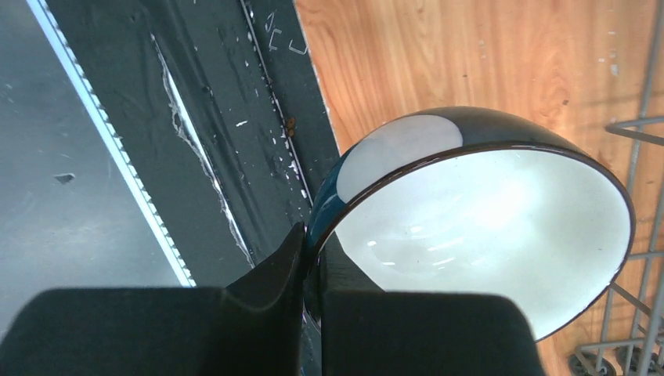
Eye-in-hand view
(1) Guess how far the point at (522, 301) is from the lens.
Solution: ~5.9 in.
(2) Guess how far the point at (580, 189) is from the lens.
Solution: ~4.9 in.
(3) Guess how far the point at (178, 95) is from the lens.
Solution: ~9.3 in.
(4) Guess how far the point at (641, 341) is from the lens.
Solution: ~13.3 in.
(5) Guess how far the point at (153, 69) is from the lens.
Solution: ~9.0 in.
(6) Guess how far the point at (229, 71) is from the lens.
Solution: ~9.2 in.
